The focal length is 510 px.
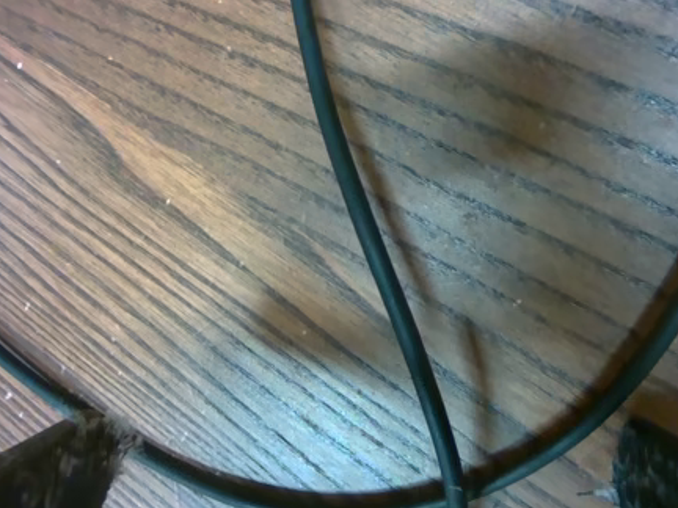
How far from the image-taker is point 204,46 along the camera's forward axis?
11.5 centimetres

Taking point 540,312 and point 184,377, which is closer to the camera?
point 540,312

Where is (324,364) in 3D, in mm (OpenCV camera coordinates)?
(-3, 25, 117)

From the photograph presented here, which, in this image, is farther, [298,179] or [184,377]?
[184,377]

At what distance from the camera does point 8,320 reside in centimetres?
15.2

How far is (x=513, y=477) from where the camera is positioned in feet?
0.336

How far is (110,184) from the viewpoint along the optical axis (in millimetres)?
130

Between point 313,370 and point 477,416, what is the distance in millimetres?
38

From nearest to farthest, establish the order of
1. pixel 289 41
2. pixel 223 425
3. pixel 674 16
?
pixel 674 16, pixel 289 41, pixel 223 425

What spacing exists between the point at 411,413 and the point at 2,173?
125 millimetres

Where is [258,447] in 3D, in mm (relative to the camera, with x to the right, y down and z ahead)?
(-20, 48, 127)

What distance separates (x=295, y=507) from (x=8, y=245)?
0.106 metres

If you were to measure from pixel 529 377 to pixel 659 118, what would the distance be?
0.054 meters

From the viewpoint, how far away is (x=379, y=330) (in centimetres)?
11.0

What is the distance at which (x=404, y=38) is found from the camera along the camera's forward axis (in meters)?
0.099

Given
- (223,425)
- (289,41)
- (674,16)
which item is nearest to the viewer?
(674,16)

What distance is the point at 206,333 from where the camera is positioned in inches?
5.01

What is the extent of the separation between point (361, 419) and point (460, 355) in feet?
0.092

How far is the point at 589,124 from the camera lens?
3.51 inches

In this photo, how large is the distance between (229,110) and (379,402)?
0.073m

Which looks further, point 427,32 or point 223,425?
point 223,425

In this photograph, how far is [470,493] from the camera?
0.107 m

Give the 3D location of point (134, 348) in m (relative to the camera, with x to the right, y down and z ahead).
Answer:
(-0.053, 0.025, 0.136)
